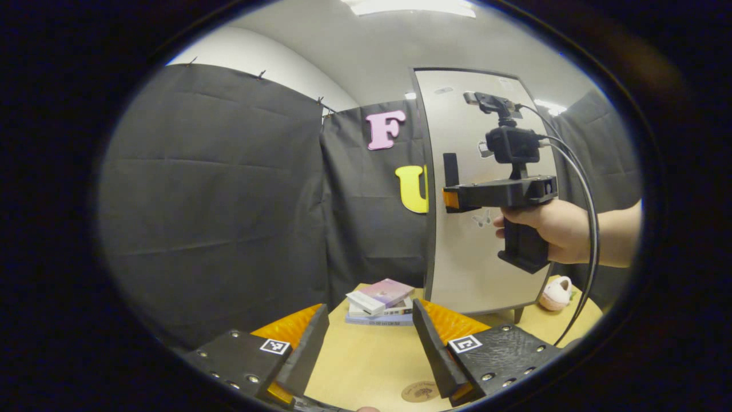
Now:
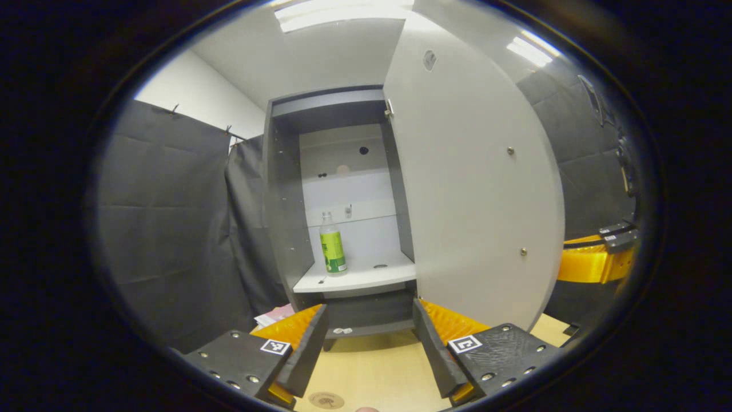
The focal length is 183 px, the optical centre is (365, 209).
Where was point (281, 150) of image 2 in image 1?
hidden
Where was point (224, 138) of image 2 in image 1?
[316, 107]
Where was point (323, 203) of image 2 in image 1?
hidden
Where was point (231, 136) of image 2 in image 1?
[323, 107]
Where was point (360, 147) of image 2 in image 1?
hidden
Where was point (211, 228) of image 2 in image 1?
[303, 192]
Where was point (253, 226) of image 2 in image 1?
[351, 195]
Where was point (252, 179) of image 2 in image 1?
[352, 148]
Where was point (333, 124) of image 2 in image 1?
hidden
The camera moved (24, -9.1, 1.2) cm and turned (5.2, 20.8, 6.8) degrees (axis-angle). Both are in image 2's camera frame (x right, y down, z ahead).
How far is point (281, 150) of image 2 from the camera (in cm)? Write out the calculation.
Match in image 1: hidden, so can't triangulate
Depth by eye ~ 54.1 cm
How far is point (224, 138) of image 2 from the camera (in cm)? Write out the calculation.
Match in image 1: (316, 107)
Lens distortion: too large to triangulate
Depth by eye ~ 108.3 cm
